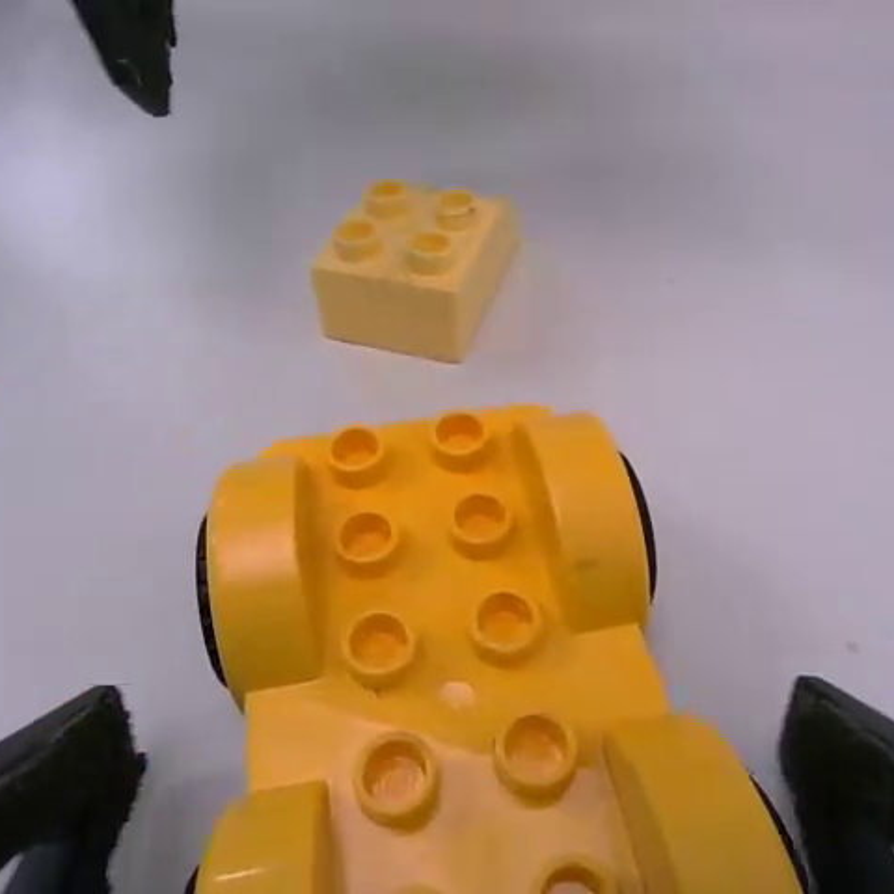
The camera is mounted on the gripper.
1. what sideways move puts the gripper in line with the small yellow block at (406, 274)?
left: 1.0 centimetres
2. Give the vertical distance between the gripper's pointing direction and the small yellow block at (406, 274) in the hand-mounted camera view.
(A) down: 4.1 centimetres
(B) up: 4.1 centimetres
(B)
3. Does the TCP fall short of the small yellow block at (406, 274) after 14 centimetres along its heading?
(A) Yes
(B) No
(B)
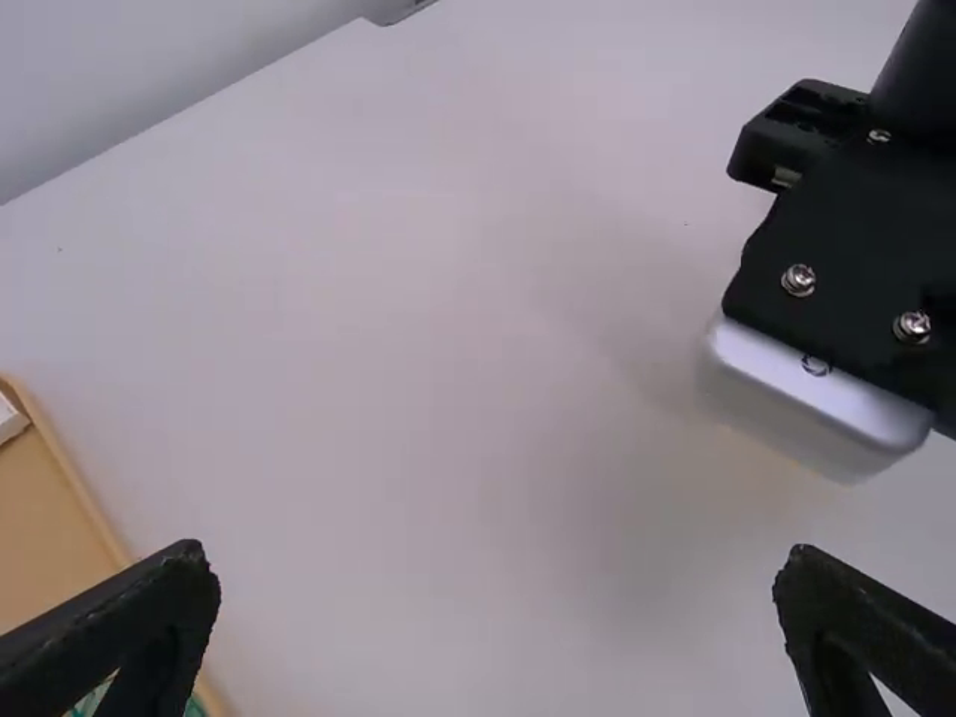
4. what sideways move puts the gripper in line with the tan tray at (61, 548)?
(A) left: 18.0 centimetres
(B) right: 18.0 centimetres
(A)
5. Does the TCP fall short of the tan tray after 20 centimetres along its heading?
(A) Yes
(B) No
(B)
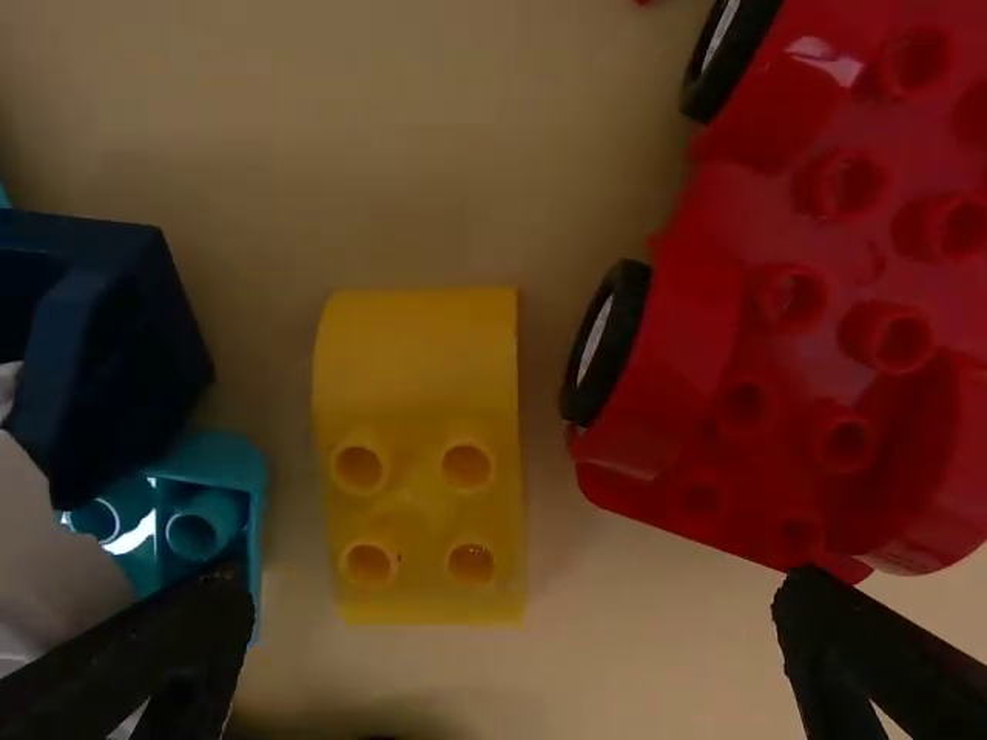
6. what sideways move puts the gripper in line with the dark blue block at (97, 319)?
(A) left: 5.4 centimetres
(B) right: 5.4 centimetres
(A)
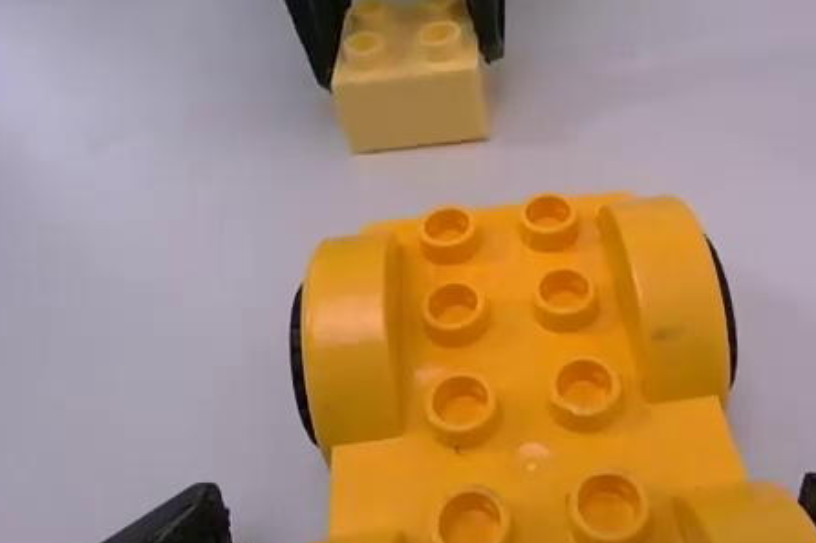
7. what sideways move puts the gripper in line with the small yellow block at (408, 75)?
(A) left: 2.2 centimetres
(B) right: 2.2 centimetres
(A)
